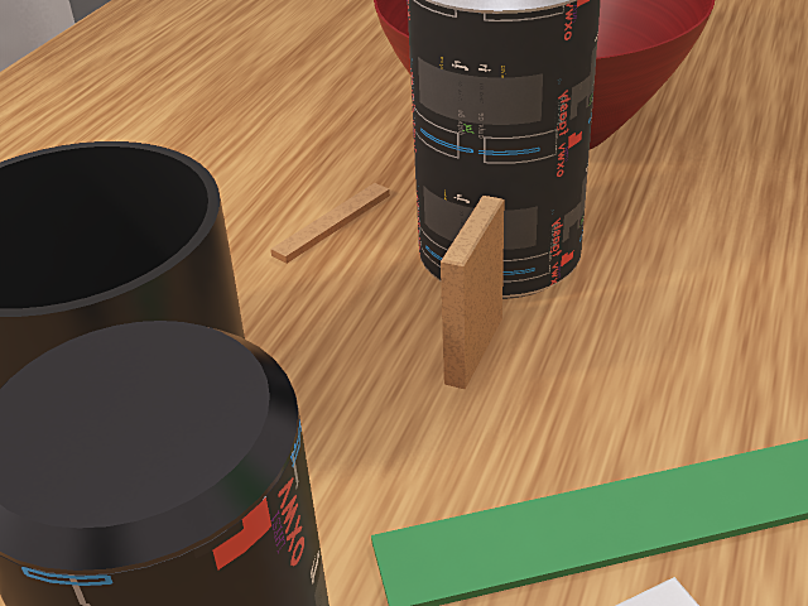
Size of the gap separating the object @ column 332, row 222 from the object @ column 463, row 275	3.4 inches
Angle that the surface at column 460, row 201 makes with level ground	90 deg
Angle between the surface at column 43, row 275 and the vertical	1 deg
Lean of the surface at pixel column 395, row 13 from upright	24 deg
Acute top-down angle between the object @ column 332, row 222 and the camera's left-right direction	49 deg
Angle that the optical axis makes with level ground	38 deg
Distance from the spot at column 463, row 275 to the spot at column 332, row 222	4.9 inches
